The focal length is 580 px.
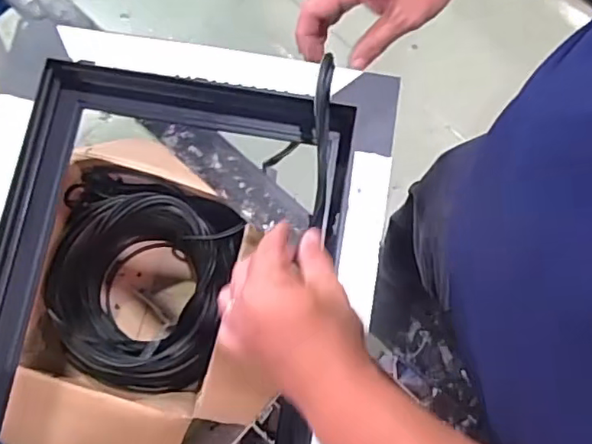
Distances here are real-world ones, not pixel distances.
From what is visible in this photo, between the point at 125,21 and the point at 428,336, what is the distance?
4.189 ft

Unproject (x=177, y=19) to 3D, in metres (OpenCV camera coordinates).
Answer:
(-0.308, -0.526, 1.498)

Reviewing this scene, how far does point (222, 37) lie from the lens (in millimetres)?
1503

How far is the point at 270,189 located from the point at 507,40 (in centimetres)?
125.8

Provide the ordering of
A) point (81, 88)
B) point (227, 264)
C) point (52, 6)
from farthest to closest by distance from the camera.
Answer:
point (227, 264)
point (52, 6)
point (81, 88)

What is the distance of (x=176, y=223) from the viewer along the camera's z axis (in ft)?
3.992

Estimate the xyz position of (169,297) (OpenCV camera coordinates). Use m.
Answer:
(-0.286, 0.172, 1.297)

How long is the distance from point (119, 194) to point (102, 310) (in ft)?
0.873

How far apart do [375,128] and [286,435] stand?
272mm

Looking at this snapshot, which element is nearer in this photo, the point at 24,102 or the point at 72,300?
the point at 24,102

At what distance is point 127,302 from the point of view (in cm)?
129.0

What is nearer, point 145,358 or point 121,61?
point 121,61

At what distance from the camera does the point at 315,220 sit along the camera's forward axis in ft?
1.715

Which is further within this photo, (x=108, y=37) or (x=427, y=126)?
(x=427, y=126)

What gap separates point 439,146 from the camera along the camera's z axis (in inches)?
56.89

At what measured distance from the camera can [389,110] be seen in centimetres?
49.2

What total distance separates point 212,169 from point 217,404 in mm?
649

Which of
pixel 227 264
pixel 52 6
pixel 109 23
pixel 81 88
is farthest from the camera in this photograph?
pixel 109 23

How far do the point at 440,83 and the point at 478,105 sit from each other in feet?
0.403

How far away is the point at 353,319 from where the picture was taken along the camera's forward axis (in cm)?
38.5

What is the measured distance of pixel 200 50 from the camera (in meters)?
0.504

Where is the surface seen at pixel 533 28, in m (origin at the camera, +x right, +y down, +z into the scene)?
(0.630, -0.512, 1.550)

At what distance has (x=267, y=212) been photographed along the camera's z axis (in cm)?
52.5
